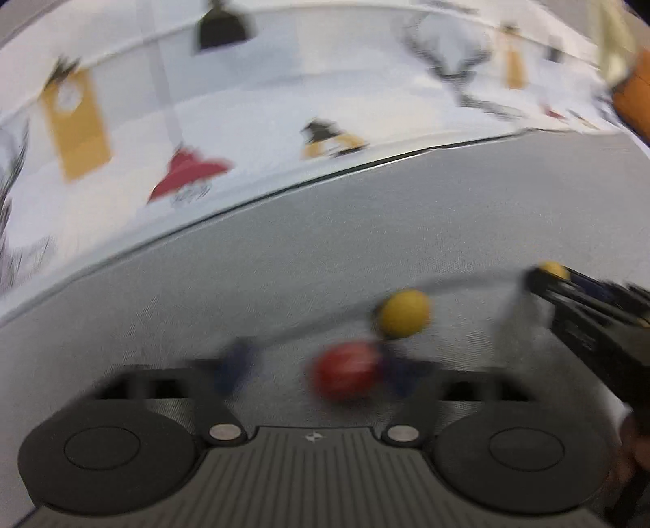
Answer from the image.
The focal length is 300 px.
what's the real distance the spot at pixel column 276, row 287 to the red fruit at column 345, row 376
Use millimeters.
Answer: Looks like 70mm.
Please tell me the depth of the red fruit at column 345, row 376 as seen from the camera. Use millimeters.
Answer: The camera is 133mm from the red fruit at column 345, row 376.
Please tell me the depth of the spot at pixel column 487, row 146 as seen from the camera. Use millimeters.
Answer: I'd estimate 266mm.
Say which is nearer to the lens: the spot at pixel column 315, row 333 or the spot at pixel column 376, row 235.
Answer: Going with the spot at pixel column 315, row 333.
